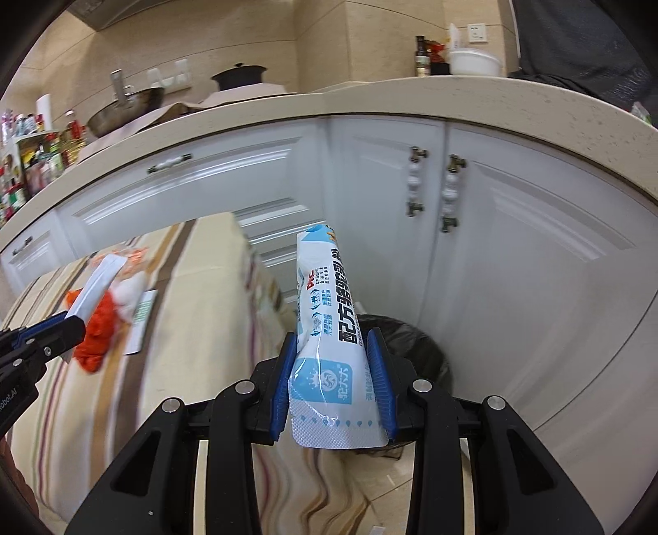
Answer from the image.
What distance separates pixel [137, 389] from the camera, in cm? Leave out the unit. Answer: 15.0
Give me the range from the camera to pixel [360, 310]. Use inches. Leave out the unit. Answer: 32.9
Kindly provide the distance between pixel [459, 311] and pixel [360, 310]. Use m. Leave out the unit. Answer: 0.460
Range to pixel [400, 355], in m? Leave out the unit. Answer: 0.482
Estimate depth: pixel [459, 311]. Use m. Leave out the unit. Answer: 0.397
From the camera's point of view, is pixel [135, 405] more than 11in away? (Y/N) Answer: N
